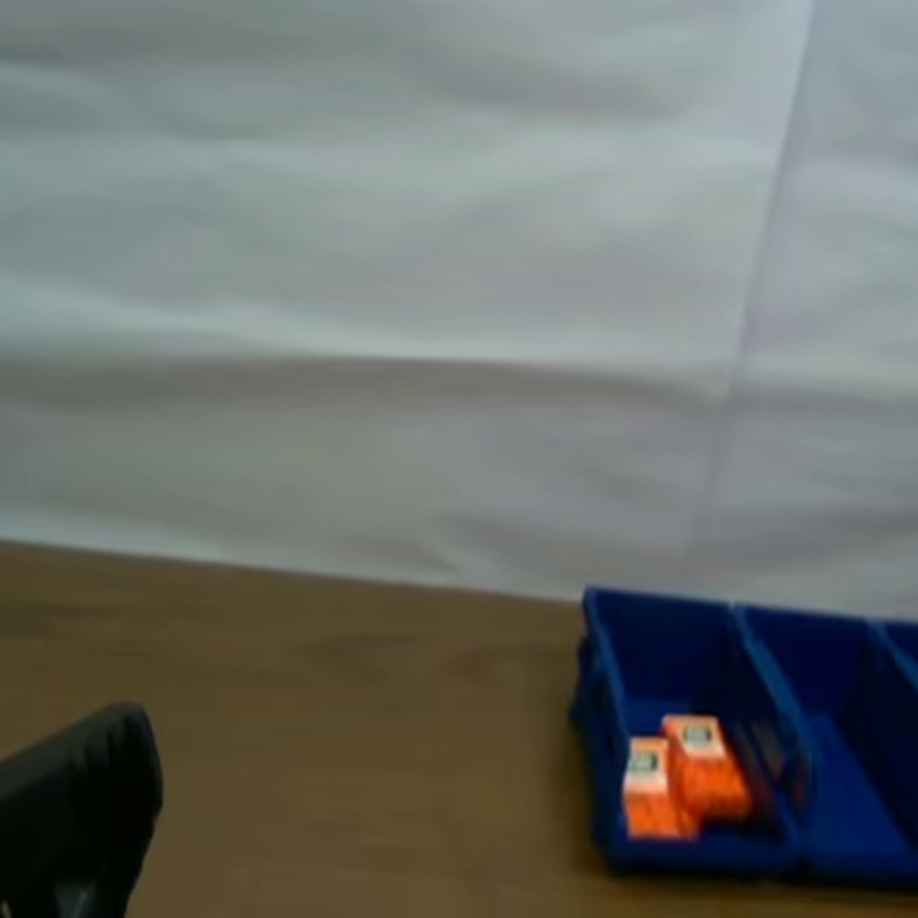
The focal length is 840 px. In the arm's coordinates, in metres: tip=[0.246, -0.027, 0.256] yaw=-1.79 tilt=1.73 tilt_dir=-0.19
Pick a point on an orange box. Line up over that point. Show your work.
Orange box: pixel (709, 779)
Where the gripper would land: below the image
Error right in the image ≈ 0.109 m
Error up in the image ≈ 0.298 m
Image right, in the arm's axes = (cos(yaw), sin(yaw)) = (cos(-1.79), sin(-1.79)) = (-0.217, -0.976)
Image up, in the arm's axes = (-sin(yaw), cos(yaw)) = (0.976, -0.217)
Move = error right · image right + error up · image up = 0.109 · (-0.217, -0.976) + 0.298 · (0.976, -0.217) = (0.267, -0.171) m
Target = tip + move = (0.246, -0.027) + (0.267, -0.171) = (0.513, -0.198) m
Distance to move = √(0.267² + (-0.171)²) = 0.317 m
Lined up before moving (within 0.02 m)? 0.317 ≥ 0.02, so no
